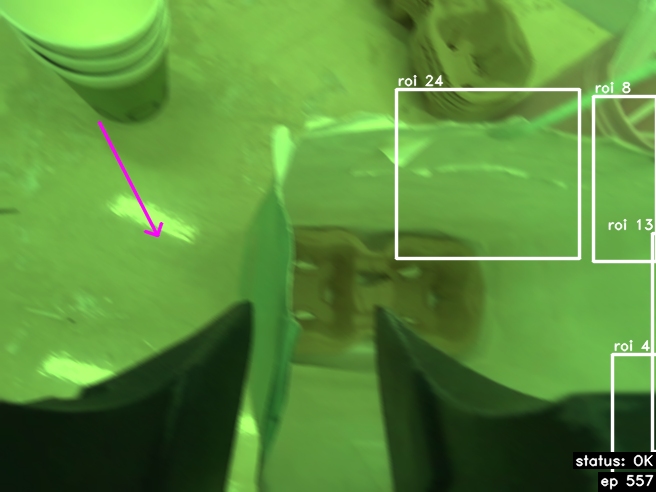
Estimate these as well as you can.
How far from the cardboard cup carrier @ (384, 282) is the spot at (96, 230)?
24.8 centimetres.
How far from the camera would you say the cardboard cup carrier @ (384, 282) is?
35.1 centimetres.
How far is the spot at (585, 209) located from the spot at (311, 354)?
24.5 centimetres.
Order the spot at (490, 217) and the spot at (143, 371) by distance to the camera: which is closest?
The spot at (143, 371).
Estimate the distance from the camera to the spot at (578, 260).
26.2 centimetres.
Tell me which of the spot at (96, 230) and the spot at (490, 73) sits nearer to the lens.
The spot at (96, 230).
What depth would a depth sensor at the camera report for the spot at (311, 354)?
36.5 centimetres.
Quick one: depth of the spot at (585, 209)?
22.9 centimetres.
